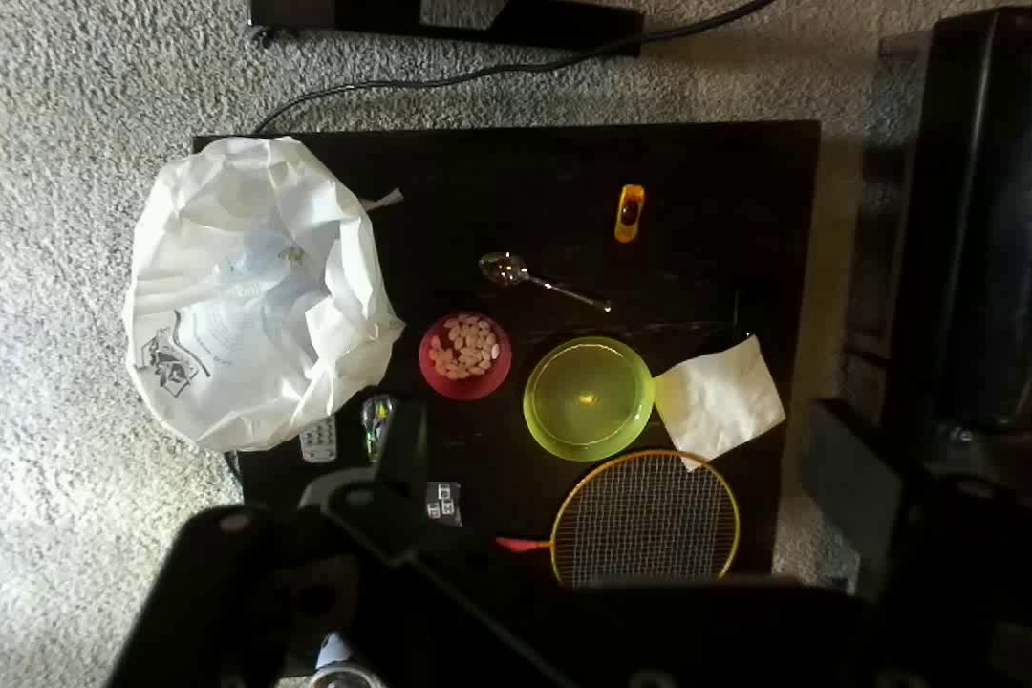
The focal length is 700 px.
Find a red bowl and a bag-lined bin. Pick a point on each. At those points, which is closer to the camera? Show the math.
Red bowl: pixel (466, 391), depth ≈ 96.8 cm
Bag-lined bin: pixel (171, 243), depth ≈ 78.2 cm
Depths: 78.2 < 96.8
Closer to the camera: bag-lined bin
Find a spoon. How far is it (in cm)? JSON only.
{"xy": [512, 273], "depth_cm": 92.7}
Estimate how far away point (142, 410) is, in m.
1.371
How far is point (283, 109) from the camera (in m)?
1.229
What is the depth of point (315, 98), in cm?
124.2
